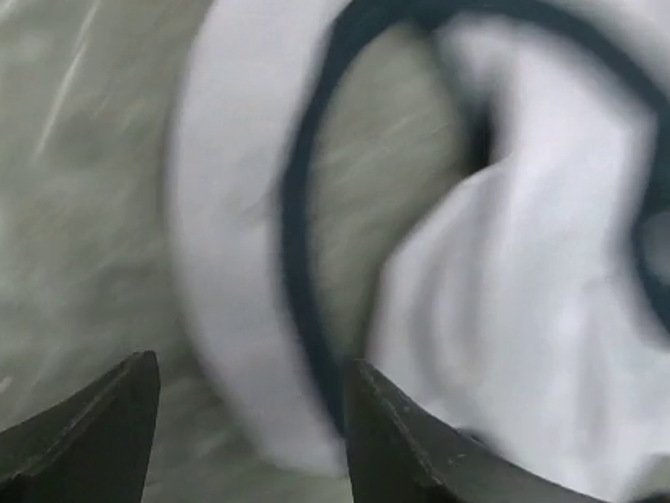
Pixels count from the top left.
### Can you tell how far the point at (305,257) is from the camera?
(A) 0.149 m
(B) 0.097 m
(C) 0.227 m
C

### Compare the depth of the point at (99,54) and the point at (349,245). Which is farther?
(A) the point at (99,54)
(B) the point at (349,245)
B

### depth from camera for the point at (80,309)
(A) 0.094 m
(B) 0.066 m
(C) 0.190 m
(D) 0.134 m
C

### Give me the direct distance from the point at (305,257) to the point at (38,341).
(A) 0.379 m
(B) 0.094 m
(C) 0.150 m
(D) 0.238 m
B

